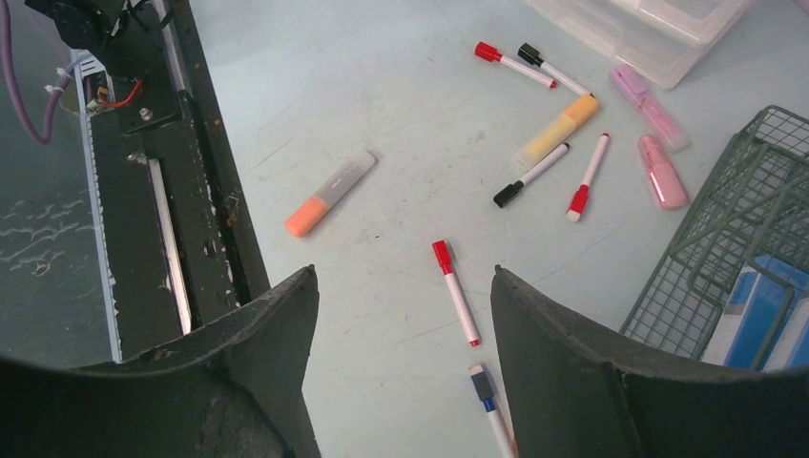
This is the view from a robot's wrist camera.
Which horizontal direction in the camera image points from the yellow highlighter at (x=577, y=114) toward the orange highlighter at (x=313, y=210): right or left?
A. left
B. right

A.

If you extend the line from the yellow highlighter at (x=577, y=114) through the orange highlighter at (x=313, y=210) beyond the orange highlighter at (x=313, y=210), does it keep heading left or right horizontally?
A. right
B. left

B.

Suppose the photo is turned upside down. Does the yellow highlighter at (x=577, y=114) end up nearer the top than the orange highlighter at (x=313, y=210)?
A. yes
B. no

B.

